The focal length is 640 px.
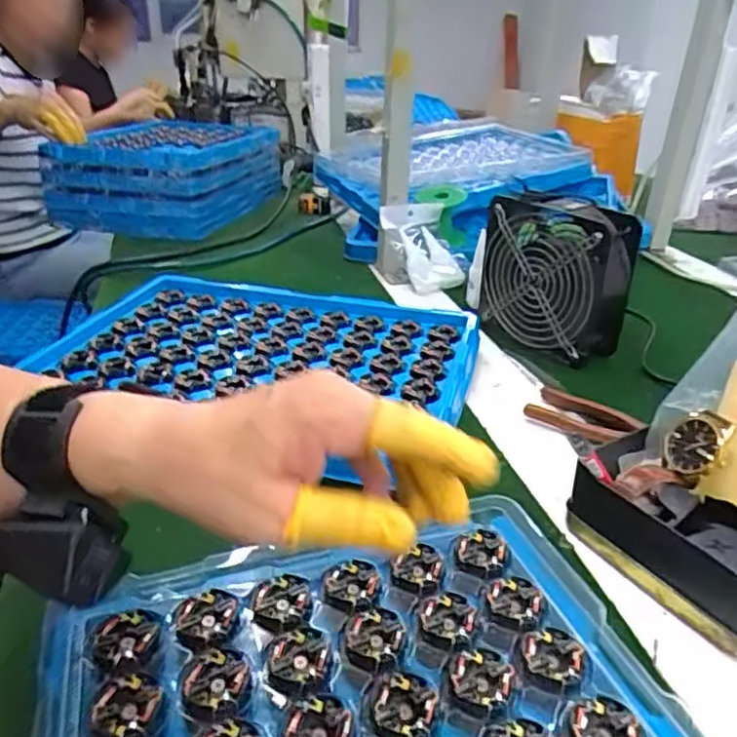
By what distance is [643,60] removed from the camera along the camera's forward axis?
1.227 metres

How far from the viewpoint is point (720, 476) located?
15.53 inches

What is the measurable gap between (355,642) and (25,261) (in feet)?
4.481

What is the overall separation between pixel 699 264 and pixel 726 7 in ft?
1.091

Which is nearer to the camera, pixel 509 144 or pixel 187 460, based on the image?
pixel 187 460

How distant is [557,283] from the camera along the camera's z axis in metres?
0.630

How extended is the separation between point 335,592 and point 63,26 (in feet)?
4.711

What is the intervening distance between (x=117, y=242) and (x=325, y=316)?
0.505m

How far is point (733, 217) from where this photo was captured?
3.566ft

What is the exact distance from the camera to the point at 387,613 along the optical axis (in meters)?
0.335

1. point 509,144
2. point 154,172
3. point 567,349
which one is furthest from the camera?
point 509,144

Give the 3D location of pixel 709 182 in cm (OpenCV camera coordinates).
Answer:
(60.3, -32.9, 113.4)

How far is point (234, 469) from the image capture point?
24.0cm

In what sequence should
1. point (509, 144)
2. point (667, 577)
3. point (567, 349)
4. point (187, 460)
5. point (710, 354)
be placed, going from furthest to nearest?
point (509, 144) → point (567, 349) → point (710, 354) → point (667, 577) → point (187, 460)

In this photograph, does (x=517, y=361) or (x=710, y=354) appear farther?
(x=517, y=361)

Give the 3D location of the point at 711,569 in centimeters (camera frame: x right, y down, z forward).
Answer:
(18.7, 11.0, 35.0)

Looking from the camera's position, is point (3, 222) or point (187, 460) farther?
point (3, 222)

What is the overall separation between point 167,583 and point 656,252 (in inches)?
33.78

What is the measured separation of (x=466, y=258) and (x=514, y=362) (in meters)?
0.235

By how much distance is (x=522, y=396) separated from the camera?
612mm

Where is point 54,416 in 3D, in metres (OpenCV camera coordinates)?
(-0.134, 0.021, 0.273)

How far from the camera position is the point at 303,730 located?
0.281 metres

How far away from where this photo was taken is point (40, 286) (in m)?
1.421
